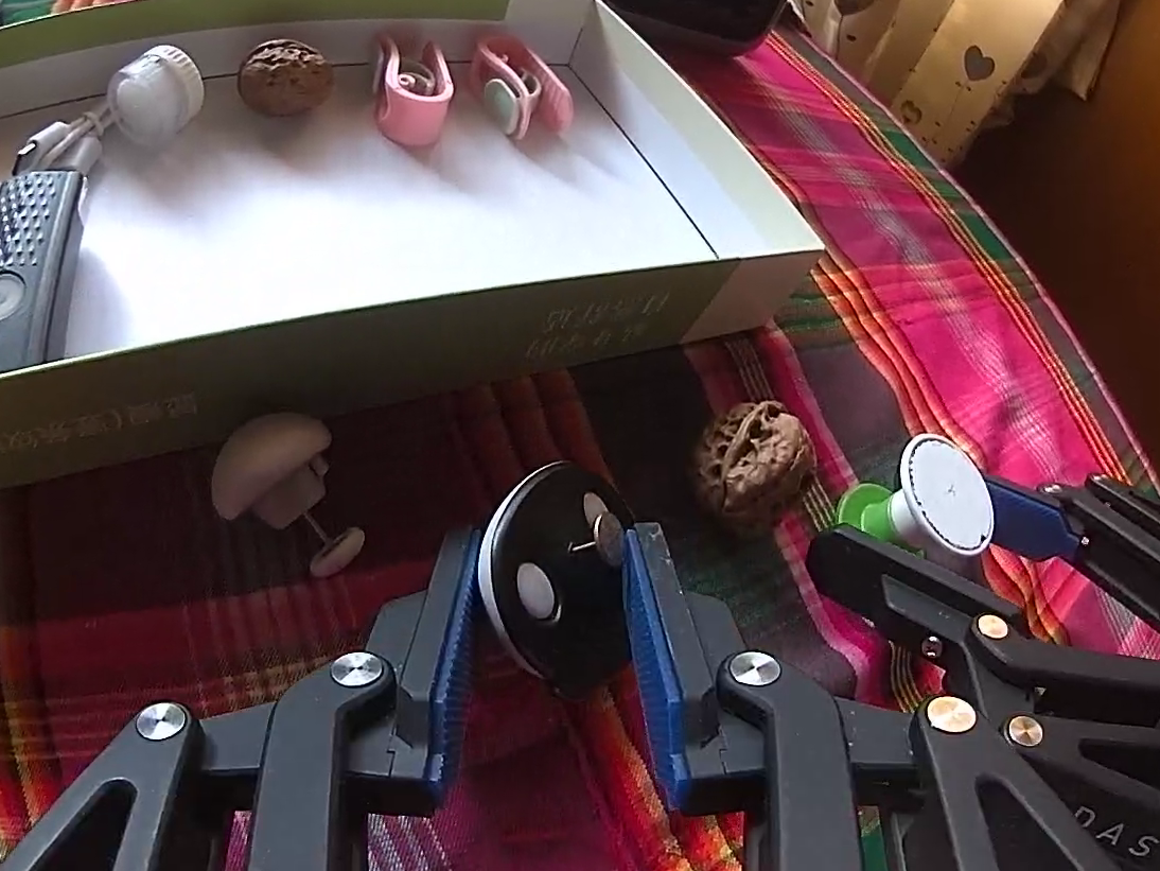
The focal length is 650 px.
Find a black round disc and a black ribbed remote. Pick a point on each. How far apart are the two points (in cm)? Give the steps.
Black round disc: pixel (578, 647), depth ≈ 11.0 cm
Black ribbed remote: pixel (12, 302), depth ≈ 9.8 cm
Offset in the image plane ≈ 13.0 cm
Depth offset = 11.0 - 9.8 = 1.2 cm
Distance = sqrt(offset in the image plane^2 + depth offset^2) = sqrt(13.0^2 + 1.2^2) = 13.1 cm
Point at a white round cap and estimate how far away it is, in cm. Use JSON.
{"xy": [943, 503], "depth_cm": 13.4}
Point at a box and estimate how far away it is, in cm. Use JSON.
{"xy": [260, 264], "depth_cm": 15.2}
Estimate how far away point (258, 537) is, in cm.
11.6
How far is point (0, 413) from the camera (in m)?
0.083
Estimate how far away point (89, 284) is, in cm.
13.1
